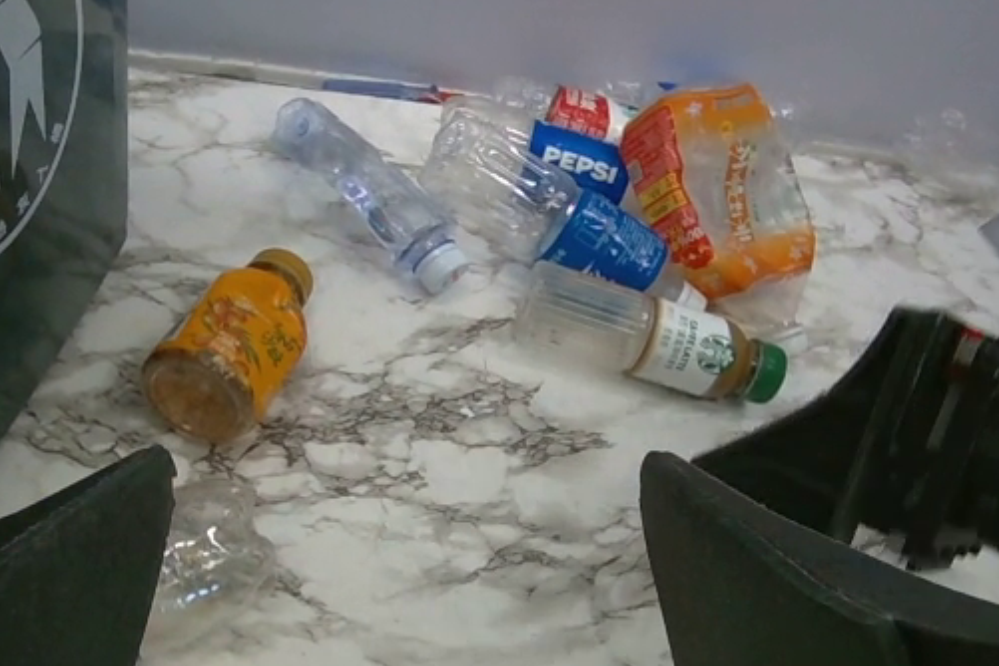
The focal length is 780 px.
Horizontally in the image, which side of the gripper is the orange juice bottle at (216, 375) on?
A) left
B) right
A
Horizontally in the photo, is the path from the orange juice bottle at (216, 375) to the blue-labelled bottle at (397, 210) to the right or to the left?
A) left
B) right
B
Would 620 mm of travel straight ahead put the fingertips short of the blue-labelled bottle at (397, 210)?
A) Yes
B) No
B
